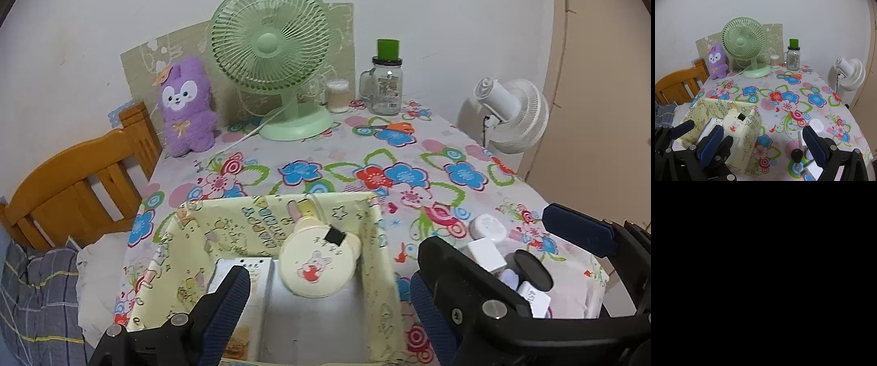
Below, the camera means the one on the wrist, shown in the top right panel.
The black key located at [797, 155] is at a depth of 0.199 m.
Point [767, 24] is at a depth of 0.525 m.
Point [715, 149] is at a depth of 0.078 m.
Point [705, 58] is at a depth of 0.590 m.
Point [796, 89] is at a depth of 0.423 m.
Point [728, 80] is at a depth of 0.541 m.
